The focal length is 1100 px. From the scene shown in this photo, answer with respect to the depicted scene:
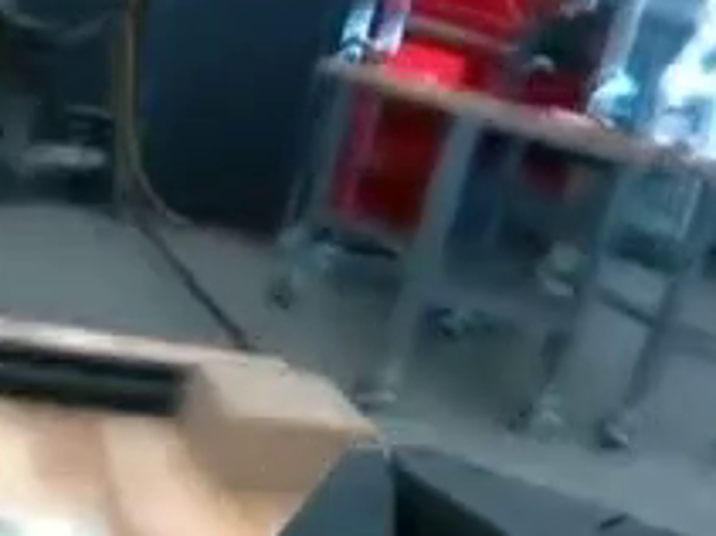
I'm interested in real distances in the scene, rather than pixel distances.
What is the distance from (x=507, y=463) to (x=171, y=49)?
238.2cm

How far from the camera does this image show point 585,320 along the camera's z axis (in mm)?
3821

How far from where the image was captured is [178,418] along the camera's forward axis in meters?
0.803

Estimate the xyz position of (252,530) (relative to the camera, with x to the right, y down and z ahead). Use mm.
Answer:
(-66, 161, 665)

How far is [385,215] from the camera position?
4627 mm

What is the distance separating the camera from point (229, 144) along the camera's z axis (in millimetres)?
4805

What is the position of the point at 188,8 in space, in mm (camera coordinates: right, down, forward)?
(-725, -1088, 4618)

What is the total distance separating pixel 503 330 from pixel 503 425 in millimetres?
1282

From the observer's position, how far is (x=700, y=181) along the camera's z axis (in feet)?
12.375

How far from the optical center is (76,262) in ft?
12.663

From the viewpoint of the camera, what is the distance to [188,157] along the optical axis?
188.20 inches

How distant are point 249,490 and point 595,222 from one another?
10.841 ft

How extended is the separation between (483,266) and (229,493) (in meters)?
3.368

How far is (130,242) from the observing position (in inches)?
171.11

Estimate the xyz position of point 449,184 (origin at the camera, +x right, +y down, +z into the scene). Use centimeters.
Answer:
(29.5, -27.4, 372.5)

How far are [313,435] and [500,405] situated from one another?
3.071 metres

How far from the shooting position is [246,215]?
491.7cm

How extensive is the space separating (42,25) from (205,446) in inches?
11.79
